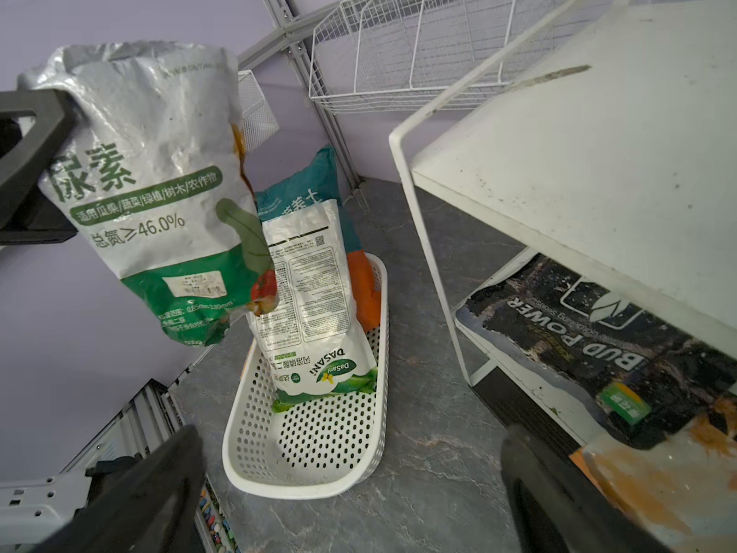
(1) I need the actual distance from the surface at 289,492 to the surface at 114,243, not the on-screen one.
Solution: 12.7 inches
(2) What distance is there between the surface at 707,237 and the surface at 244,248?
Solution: 8.0 inches
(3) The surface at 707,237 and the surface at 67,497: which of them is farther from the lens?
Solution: The surface at 67,497
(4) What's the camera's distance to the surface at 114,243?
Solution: 6.4 inches
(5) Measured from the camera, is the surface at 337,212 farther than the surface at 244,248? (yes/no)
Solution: Yes
